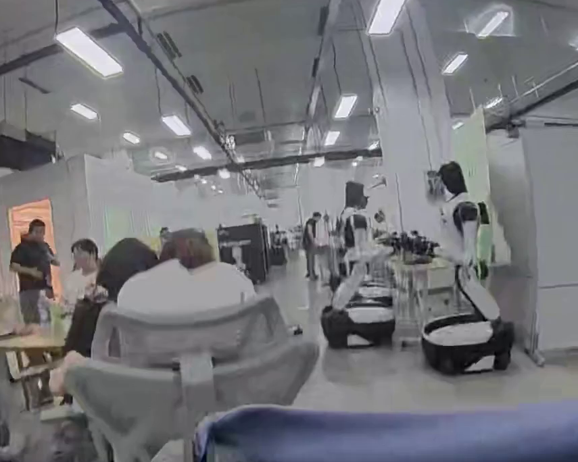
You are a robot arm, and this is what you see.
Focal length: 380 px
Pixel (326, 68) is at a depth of 6.889 m.
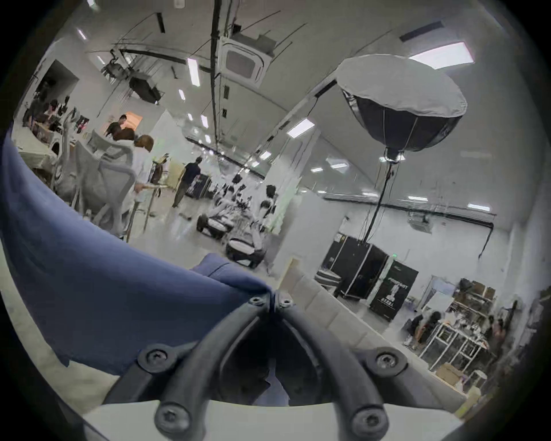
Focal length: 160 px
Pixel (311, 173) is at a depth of 6.935 m.
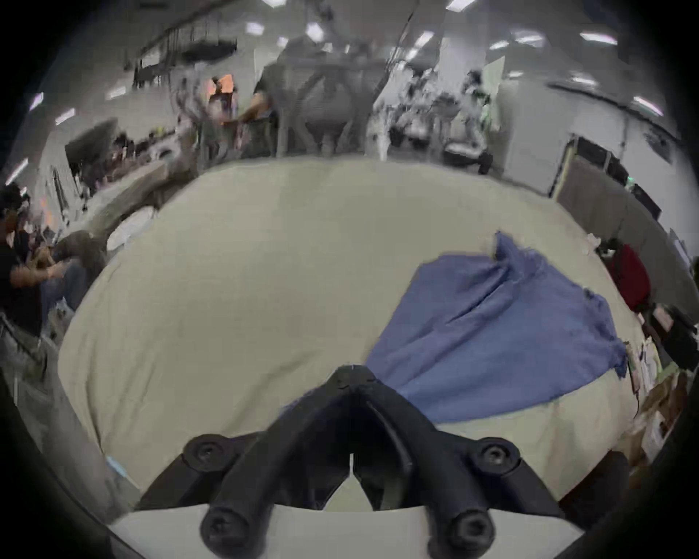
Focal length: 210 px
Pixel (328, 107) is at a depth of 0.678 m.
